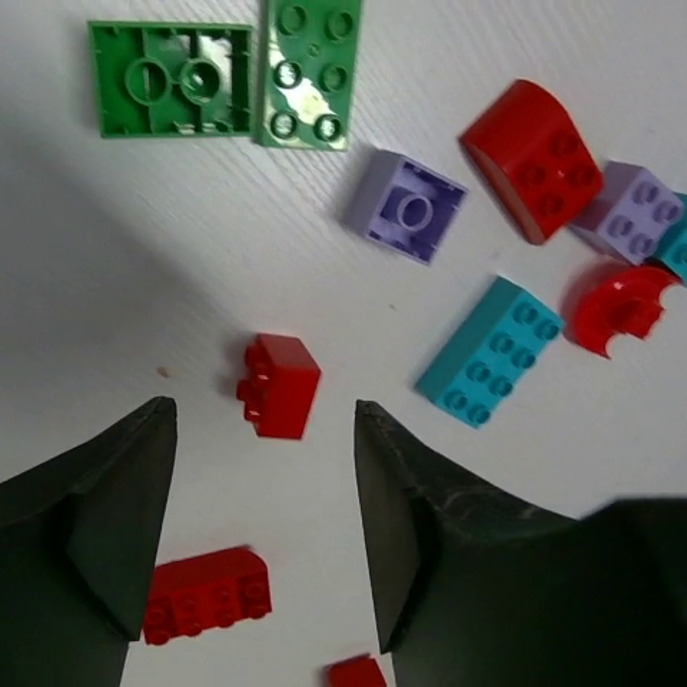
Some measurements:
> Counting pixel rows from the top of the image, which of the green lego seen at [171, 79] or the small red studded plastic brick seen at [212, 590] has the higher row index?
the small red studded plastic brick
> Poking the small red studded plastic brick seen at [212, 590] so it moves toward the image's vertical centre line: right or left side?
left
> In image pixel coordinates, with x growing rightward, does the green lego seen at [171, 79] have a larger x value than the red lego seen at [527, 146]?
no
> If someone looked at this image through the back of the sheet, on which side of the small red studded plastic brick seen at [212, 590] would they see the red lego seen at [527, 146], left or right?
left
> Towing the small red studded plastic brick seen at [212, 590] and the green lego seen at [171, 79] away from the lens together, is the green lego seen at [171, 79] the trailing one?
yes
